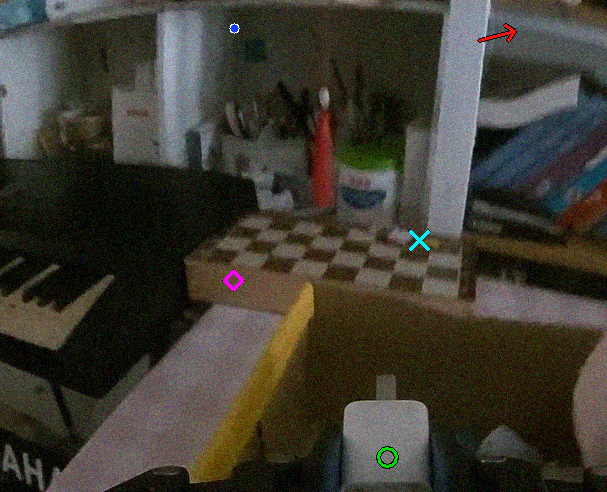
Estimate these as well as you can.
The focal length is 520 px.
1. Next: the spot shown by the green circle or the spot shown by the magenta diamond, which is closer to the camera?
spot shown by the green circle
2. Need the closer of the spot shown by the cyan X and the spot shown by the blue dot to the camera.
spot shown by the cyan X
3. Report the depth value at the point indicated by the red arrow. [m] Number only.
0.696
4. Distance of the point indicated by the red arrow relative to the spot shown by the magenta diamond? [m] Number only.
0.557
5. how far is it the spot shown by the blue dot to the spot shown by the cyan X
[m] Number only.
0.523
